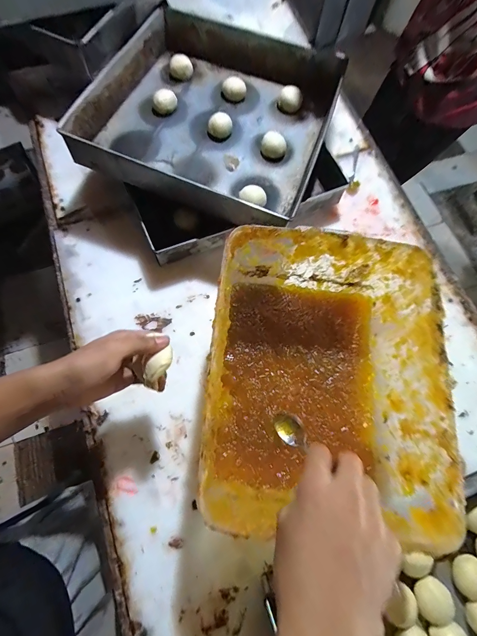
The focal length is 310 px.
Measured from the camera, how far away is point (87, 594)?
47.9cm

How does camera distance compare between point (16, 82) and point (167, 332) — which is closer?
point (167, 332)

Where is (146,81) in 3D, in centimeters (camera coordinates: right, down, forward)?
(-19.0, -49.0, 63.5)

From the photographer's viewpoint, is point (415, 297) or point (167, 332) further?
point (167, 332)

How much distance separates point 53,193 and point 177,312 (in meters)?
0.371

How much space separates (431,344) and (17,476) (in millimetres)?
1613

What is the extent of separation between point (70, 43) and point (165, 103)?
195 mm

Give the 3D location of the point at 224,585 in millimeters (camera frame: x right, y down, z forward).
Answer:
(-21, 389, 458)

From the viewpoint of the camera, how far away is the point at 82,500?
599 mm

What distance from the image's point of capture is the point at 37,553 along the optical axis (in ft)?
1.444

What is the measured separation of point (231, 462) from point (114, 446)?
0.628 ft

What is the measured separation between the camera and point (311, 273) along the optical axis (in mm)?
518

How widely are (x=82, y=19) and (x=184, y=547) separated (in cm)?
97.5

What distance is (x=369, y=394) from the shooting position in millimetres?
527

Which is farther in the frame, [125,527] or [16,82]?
[16,82]

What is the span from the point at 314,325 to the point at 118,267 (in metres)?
0.385

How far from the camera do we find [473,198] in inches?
68.56

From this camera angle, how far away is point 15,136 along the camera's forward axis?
6.057 ft

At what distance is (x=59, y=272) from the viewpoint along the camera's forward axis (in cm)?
59.8

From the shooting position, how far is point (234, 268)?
51.1 cm

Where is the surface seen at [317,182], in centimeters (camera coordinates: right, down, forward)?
(16.7, -28.6, 65.2)

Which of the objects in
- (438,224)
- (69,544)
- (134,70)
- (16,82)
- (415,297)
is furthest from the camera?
(438,224)

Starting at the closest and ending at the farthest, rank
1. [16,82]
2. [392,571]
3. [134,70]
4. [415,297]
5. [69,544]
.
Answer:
[392,571] < [415,297] < [69,544] < [134,70] < [16,82]
